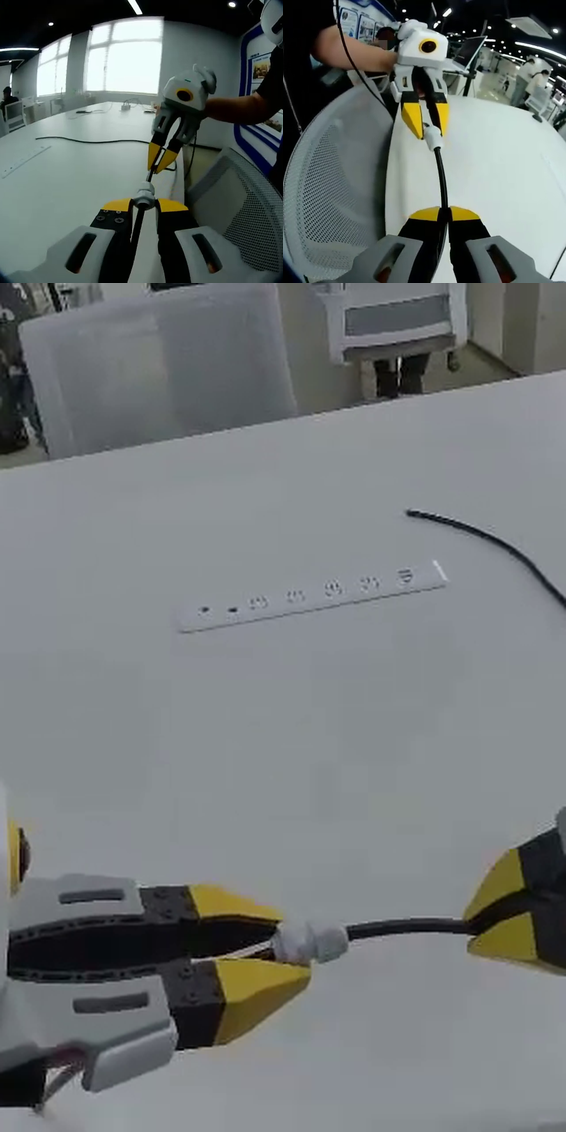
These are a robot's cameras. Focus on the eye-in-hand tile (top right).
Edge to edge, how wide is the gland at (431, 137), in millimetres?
19 mm
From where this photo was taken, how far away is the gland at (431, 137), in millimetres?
146 mm
